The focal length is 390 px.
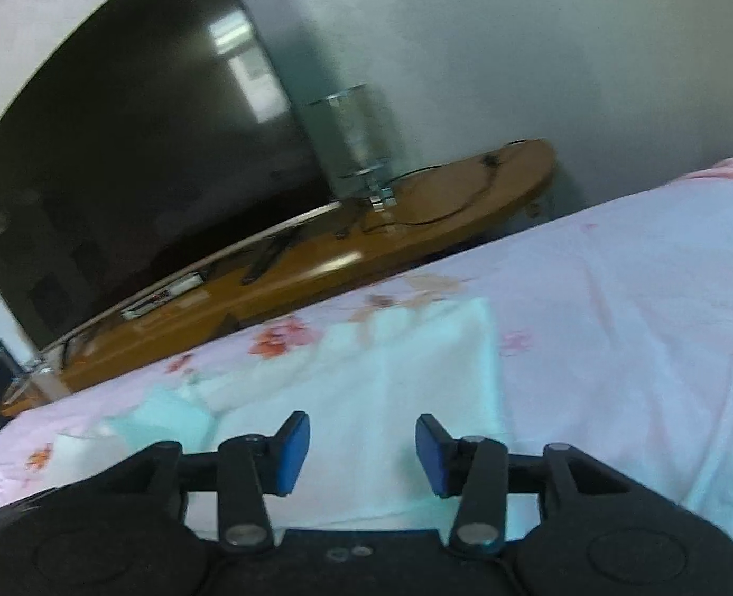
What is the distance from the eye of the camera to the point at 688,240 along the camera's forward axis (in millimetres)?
250

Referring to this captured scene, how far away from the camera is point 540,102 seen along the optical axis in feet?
2.829

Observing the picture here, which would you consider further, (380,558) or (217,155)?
(217,155)

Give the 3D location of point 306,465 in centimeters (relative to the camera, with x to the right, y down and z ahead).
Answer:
(-3.7, 10.3, 22.6)

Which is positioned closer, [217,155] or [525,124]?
[217,155]

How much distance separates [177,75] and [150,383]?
61.2 centimetres

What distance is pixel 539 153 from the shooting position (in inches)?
31.20

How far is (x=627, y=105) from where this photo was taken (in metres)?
0.821

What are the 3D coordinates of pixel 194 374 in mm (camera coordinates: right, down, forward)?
(-179, 77, 378)

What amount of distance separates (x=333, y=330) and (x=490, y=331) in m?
0.131

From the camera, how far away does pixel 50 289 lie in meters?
0.905

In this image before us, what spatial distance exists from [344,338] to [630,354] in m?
0.212

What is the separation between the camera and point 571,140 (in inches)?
35.48

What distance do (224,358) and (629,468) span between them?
36.4 centimetres

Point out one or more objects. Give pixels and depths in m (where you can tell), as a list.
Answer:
- bed (638, 298): 0.231 m
- dark curved television (125, 182): 0.759 m
- clear glass stand (358, 134)
- long wooden TV stand (321, 266): 0.711 m
- pale wall (558, 60): 0.797 m

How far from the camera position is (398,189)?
926 mm

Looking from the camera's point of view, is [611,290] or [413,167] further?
[413,167]

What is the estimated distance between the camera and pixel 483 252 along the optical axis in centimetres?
36.6
